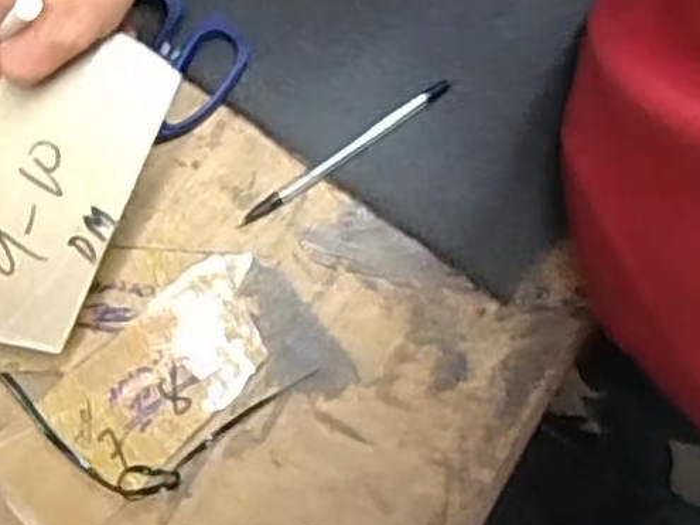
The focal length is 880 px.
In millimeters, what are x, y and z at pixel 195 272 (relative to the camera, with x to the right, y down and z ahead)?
(-85, 5, 483)

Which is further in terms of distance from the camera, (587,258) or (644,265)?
(587,258)

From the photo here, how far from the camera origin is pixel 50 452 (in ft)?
1.518

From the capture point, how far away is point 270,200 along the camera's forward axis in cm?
49.3

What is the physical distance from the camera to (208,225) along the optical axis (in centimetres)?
48.8

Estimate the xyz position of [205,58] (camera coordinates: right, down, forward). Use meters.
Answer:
(-0.083, -0.116, 0.492)

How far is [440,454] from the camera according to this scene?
1.593 ft

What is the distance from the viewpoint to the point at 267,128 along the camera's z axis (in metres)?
0.497

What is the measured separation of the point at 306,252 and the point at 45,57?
0.630 ft

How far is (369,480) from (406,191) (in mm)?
157

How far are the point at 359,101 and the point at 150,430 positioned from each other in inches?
8.43

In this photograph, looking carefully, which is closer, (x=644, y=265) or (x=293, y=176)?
(x=644, y=265)

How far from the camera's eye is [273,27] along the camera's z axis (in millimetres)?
499

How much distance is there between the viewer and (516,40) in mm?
512

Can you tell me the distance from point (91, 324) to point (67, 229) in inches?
3.52

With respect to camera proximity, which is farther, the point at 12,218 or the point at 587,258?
the point at 587,258

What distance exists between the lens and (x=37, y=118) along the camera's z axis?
378mm

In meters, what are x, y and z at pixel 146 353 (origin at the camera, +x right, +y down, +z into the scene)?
(-0.110, 0.048, 0.472)

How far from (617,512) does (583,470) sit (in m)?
0.037

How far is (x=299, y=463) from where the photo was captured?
47.8cm

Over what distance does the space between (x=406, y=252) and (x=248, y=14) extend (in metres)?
0.163
